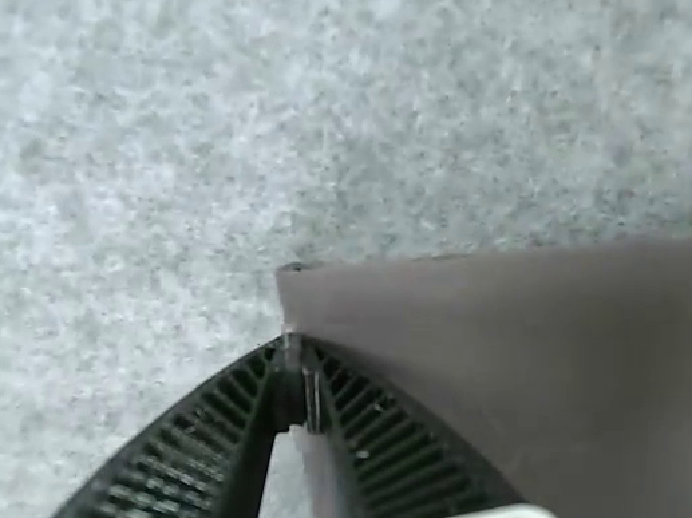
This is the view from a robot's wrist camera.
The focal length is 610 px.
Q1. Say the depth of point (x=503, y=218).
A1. Depth: 12.9 centimeters.

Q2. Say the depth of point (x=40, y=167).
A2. Depth: 12.1 centimeters.

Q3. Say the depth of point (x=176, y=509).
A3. Depth: 8.2 centimeters.

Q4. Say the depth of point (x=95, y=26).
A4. Depth: 11.4 centimeters.

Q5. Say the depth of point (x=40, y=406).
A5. Depth: 13.5 centimeters.

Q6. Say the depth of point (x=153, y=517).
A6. Depth: 8.0 centimeters.

